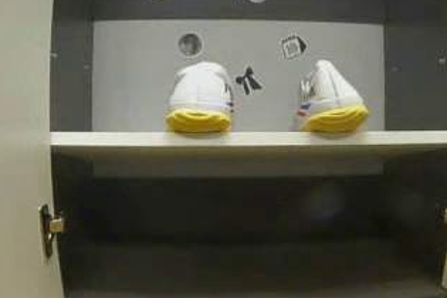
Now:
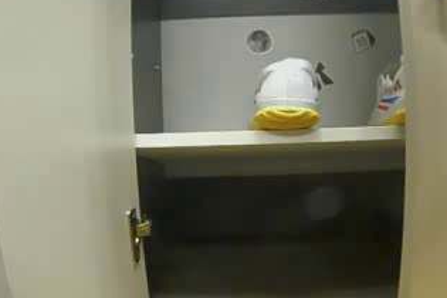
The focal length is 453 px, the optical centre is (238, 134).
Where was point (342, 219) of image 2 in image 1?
[266, 224]
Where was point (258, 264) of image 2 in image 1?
[176, 266]
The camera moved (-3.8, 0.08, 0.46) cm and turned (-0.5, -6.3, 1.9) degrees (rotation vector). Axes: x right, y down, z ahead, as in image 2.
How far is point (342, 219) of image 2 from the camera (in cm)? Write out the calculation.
Match in image 1: (266, 224)
Lens distortion: too large to triangulate
Estimated depth ~ 69.5 cm
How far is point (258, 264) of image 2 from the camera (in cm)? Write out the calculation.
Match in image 1: (176, 266)
Lens distortion: too large to triangulate
Estimated depth ~ 55.7 cm
